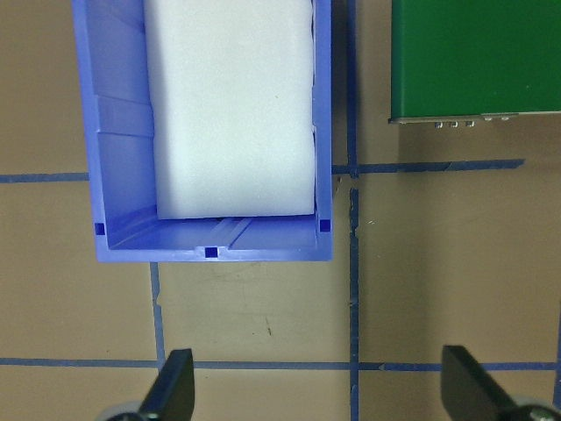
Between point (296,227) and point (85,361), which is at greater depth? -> point (85,361)
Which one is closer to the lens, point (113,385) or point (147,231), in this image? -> point (147,231)
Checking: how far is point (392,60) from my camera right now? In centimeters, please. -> 37.9 cm
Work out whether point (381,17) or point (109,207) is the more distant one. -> point (381,17)
